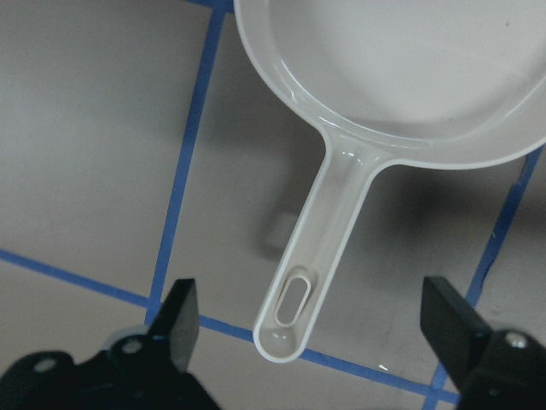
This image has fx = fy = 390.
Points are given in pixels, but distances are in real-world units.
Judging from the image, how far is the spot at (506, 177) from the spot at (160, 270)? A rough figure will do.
27 cm
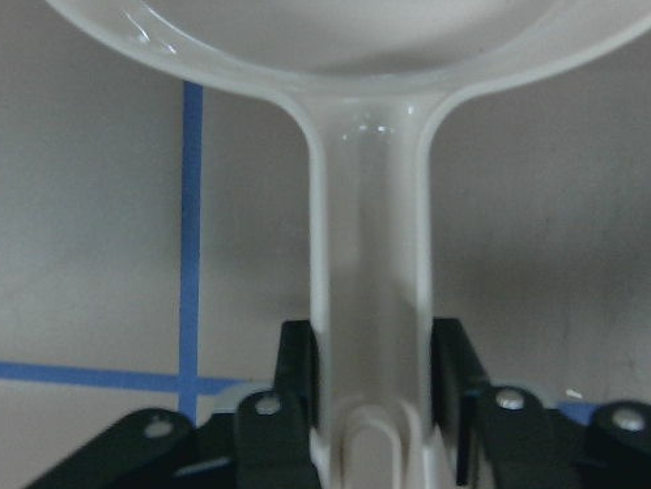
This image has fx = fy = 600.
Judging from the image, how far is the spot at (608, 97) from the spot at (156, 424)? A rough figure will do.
27 cm
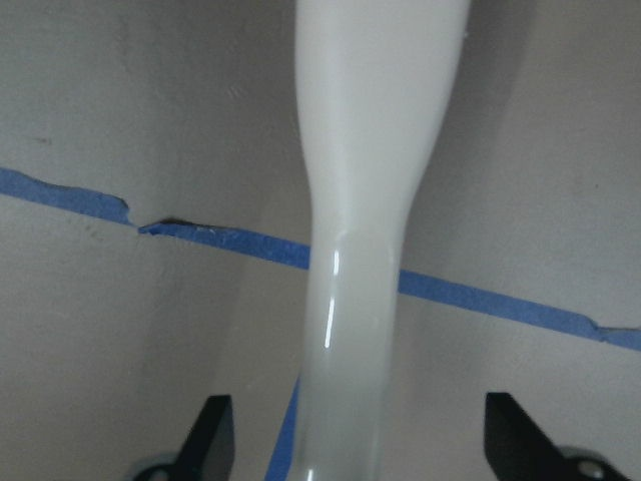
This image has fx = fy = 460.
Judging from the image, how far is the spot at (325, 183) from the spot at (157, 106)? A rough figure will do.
8 cm
